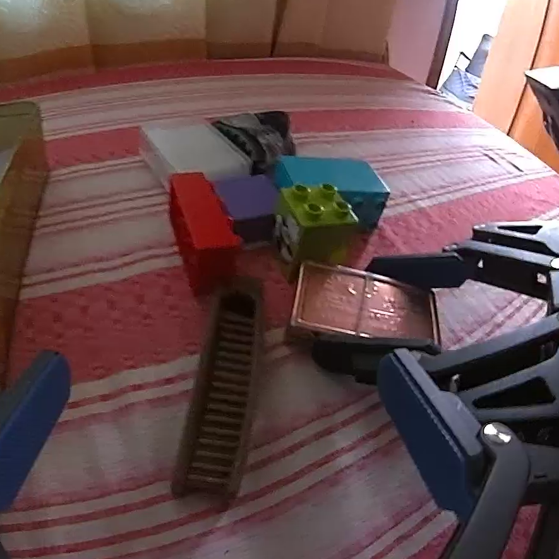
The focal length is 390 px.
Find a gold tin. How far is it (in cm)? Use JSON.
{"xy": [7, 218], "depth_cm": 16.2}
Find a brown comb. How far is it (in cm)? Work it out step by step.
Position in the image: (225, 395)
Edges: (194, 382), (258, 396)
Apparent size = √((258 - 194)² + (396 - 382)²) = 66 px
Physical size ≈ 2.4 cm
Depth = focal length · physical size / apparent size = 390 · 2.4 / 66 = 14.2 cm
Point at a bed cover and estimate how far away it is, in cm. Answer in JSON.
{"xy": [120, 527], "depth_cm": 10.4}
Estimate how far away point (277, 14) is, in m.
0.482
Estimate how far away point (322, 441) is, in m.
0.136
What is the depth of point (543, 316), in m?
0.192
